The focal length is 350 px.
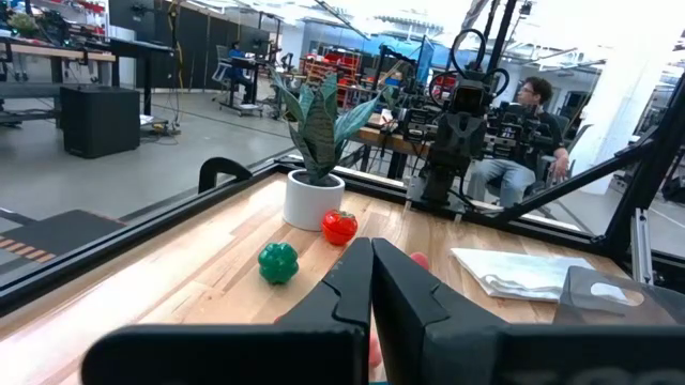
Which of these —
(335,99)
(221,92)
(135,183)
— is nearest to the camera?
(335,99)

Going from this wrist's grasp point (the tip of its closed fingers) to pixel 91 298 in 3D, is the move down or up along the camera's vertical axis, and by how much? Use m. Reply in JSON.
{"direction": "down", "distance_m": 0.080}

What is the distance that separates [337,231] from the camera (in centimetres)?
51.8

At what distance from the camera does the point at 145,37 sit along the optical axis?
4.311 m

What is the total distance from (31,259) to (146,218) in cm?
184.7

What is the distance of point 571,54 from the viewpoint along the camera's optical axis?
4248mm

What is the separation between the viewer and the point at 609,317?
42.7 centimetres

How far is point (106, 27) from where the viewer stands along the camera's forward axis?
12.364 ft

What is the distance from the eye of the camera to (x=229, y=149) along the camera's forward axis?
425.8 centimetres

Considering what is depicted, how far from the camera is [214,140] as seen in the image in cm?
450.0

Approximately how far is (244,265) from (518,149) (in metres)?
0.450

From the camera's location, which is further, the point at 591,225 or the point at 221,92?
the point at 221,92

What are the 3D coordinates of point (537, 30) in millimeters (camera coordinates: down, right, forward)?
(-2060, 2404, 4271)

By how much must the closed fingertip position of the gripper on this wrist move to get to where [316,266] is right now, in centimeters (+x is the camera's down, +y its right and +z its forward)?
(7.6, -4.8, 35.5)

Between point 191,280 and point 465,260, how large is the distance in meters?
0.394

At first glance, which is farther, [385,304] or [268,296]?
[268,296]

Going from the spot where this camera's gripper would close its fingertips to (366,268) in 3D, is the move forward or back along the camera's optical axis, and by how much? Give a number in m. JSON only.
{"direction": "back", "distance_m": 0.028}

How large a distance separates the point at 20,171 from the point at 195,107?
9.601 ft

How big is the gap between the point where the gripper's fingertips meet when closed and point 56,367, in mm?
293

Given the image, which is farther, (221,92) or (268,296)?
(221,92)

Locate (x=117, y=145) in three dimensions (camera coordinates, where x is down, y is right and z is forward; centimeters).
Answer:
(-49.6, -225.6, 341.2)

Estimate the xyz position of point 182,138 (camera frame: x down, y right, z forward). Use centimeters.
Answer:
(-72.6, -204.9, 436.6)

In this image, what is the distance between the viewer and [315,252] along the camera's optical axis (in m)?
0.498

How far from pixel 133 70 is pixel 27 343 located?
5158 mm

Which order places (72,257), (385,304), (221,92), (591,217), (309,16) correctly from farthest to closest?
(221,92) → (309,16) → (591,217) → (72,257) → (385,304)

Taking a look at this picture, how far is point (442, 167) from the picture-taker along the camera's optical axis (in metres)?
0.751

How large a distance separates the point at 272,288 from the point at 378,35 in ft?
15.735
